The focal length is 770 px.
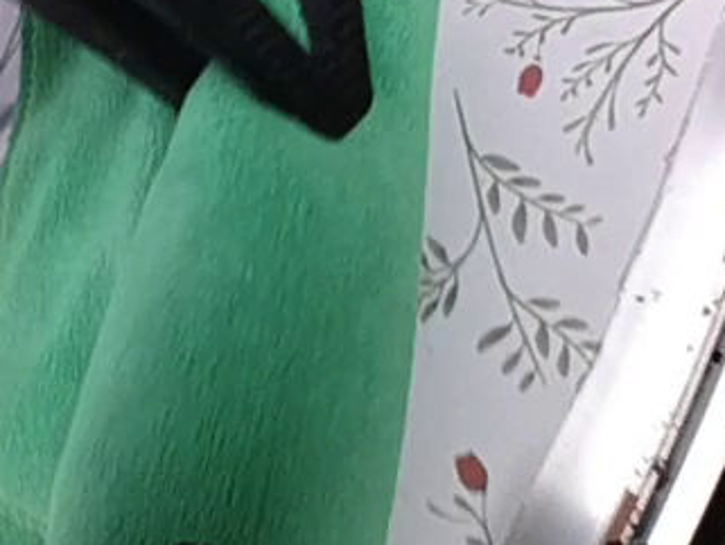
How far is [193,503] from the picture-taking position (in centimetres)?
10.6

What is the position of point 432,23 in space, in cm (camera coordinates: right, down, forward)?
(1.5, -5.2, 15.5)

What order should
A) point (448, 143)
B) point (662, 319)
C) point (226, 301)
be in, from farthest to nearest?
point (448, 143), point (662, 319), point (226, 301)

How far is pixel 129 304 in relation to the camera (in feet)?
0.38

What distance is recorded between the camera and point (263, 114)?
0.422 ft

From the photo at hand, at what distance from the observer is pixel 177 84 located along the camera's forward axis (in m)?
0.14

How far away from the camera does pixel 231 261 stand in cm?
11.7

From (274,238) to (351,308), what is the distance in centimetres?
1.7

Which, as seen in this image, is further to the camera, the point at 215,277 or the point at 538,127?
the point at 538,127

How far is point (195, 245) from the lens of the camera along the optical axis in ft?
0.39

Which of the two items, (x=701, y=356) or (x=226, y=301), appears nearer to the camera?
(x=226, y=301)

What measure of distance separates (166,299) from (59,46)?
0.11 m

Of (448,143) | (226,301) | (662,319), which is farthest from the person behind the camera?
(448,143)

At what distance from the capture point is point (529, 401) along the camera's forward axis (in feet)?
0.50

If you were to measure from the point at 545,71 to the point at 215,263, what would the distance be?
93 mm

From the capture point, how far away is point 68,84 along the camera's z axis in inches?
7.17

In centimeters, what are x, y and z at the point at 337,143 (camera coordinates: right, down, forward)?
(-0.4, -2.2, 13.3)

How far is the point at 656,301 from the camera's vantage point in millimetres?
150

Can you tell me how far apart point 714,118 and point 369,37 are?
7.9cm

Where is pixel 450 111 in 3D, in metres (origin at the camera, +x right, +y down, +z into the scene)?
(0.020, -0.036, 0.171)

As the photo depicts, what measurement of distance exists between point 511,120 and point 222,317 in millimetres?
86

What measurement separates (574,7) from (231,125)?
3.64 inches
